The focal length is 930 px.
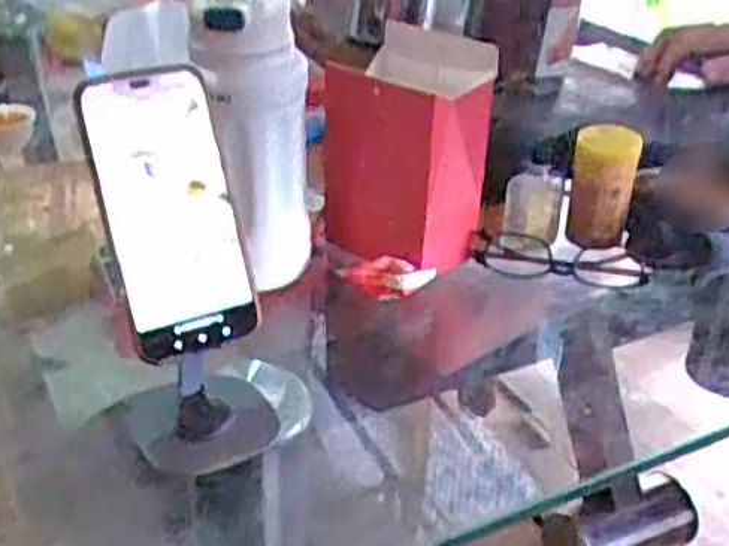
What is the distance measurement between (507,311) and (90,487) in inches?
19.81

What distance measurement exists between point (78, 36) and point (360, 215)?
48.2cm

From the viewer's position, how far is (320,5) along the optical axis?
819 millimetres

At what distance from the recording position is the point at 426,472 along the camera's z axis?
1229 mm

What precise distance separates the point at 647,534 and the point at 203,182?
2.398ft

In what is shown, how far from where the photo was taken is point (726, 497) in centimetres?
113.8

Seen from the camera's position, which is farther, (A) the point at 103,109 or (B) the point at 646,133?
(B) the point at 646,133

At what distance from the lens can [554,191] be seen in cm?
73.4

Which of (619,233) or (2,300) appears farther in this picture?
(2,300)

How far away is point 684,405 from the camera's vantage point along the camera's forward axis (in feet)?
4.317

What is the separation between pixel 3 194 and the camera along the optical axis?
111.8cm

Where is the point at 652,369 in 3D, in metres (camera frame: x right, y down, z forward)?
(0.389, 0.131, 1.267)

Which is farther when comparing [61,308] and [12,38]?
[12,38]

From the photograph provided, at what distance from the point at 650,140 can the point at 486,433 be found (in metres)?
0.571

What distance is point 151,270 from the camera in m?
0.506

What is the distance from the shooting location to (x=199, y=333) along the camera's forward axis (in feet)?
1.705

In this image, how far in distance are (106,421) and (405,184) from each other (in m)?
0.415

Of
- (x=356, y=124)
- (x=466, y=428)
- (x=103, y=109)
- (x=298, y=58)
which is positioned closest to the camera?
(x=103, y=109)

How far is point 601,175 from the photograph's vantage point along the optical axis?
70.3 centimetres

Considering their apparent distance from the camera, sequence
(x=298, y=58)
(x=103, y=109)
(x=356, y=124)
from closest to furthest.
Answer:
1. (x=103, y=109)
2. (x=298, y=58)
3. (x=356, y=124)

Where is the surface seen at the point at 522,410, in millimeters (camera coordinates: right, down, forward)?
(208, 183, 1231)

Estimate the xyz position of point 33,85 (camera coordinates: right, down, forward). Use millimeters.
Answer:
(-479, -271, 1326)

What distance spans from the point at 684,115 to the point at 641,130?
0.100m
